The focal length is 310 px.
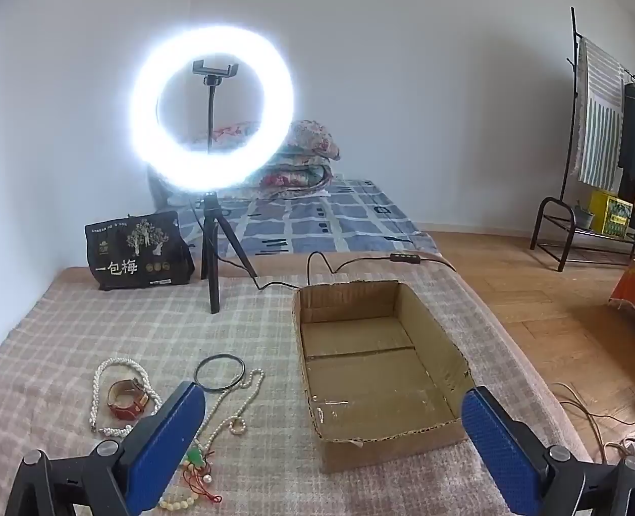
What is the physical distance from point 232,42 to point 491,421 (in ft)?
1.664

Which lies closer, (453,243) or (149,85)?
(149,85)

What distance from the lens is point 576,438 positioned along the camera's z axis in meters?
0.236

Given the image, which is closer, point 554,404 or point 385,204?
point 554,404

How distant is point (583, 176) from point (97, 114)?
231.4cm

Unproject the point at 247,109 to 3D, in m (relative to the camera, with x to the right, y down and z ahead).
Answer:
(-0.378, -0.800, 1.505)

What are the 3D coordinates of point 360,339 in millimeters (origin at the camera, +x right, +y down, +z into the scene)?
(61, 115, 429)

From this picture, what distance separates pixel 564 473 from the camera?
43 millimetres

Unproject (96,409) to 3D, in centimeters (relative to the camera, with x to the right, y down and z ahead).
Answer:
(-29.0, 18.3, 29.1)

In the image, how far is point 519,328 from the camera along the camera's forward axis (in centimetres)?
95.3

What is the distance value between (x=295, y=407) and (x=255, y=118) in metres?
1.545

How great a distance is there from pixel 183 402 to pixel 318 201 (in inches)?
45.74

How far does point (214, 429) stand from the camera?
11.47 inches

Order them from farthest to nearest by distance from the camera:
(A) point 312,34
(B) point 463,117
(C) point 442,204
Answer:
(C) point 442,204, (B) point 463,117, (A) point 312,34

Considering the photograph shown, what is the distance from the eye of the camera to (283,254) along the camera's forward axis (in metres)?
0.708

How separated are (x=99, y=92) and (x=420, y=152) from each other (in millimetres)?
1601

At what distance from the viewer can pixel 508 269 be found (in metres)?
1.407

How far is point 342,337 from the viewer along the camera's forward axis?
433mm

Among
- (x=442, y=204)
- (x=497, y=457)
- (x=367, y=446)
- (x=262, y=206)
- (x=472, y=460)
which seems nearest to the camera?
(x=497, y=457)

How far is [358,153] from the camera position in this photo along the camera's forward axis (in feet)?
5.470

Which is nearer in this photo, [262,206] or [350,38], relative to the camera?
[262,206]

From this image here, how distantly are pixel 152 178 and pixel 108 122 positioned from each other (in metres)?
0.379

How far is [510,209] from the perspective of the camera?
1.802 m
